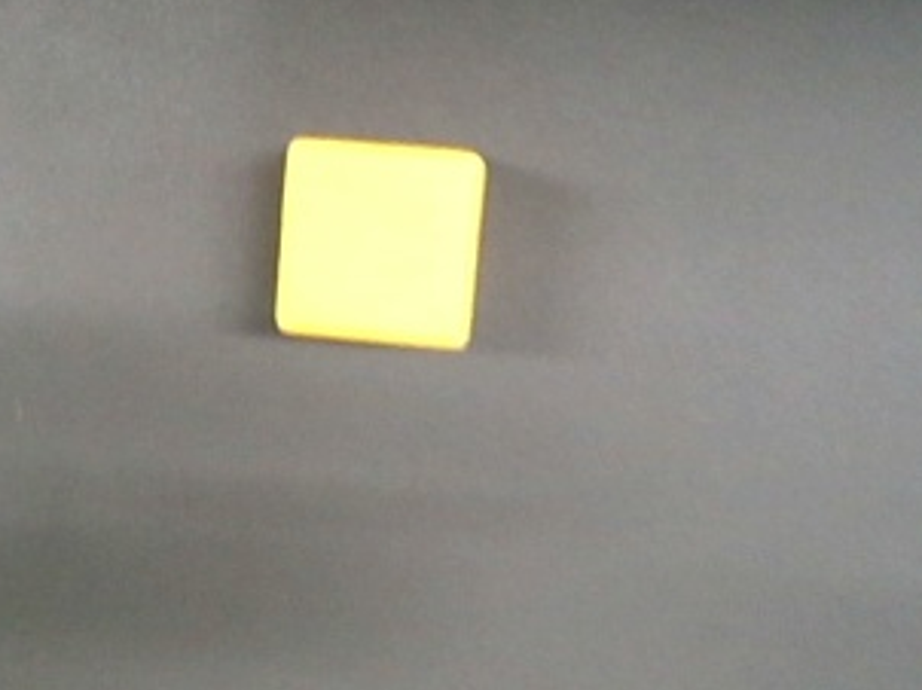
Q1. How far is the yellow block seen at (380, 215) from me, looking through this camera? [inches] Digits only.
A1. 11.8

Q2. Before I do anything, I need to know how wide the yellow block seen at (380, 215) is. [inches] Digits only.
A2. 2.0

